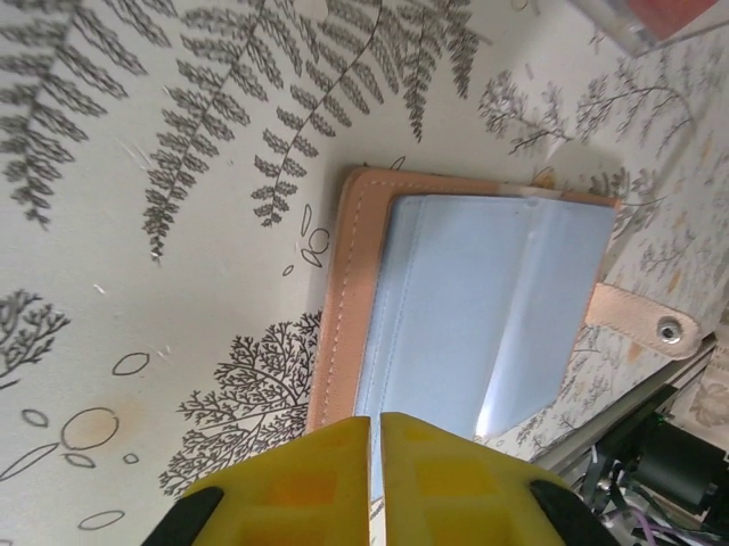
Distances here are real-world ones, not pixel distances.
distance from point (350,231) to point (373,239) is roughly 7 mm
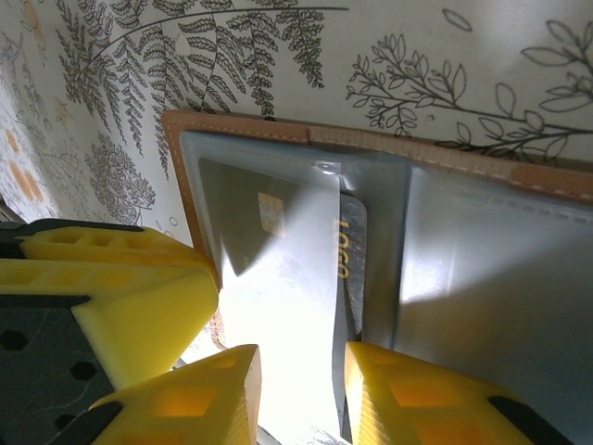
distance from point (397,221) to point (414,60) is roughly 30 mm
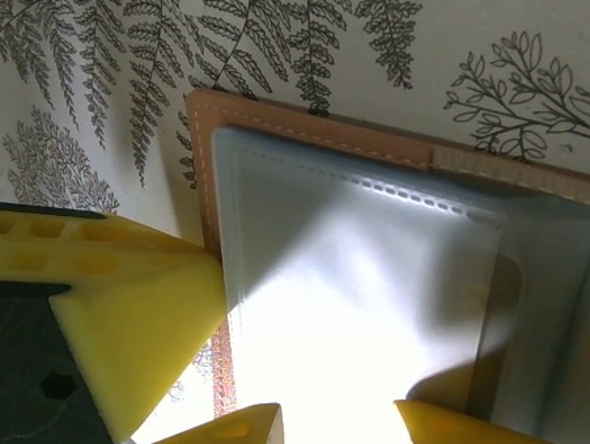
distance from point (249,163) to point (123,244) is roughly 40 mm
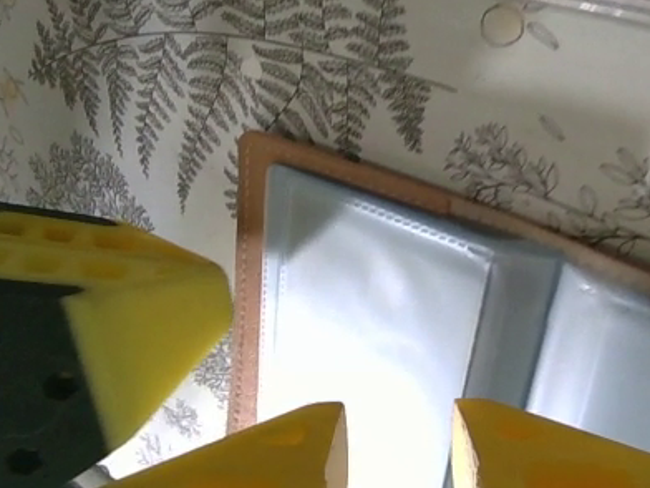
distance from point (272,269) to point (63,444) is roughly 58 mm
